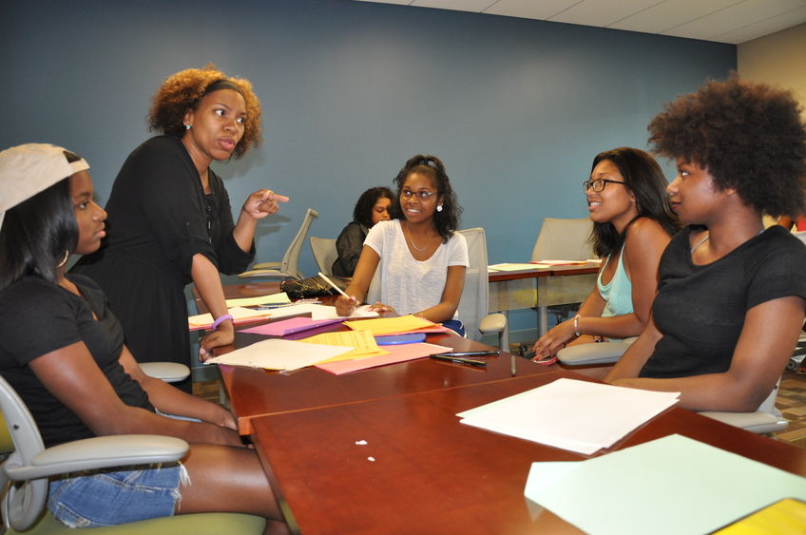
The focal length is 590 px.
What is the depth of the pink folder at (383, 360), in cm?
141.9
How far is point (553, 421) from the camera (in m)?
0.96
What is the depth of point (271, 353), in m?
1.48
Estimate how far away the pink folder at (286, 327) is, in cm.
187.3
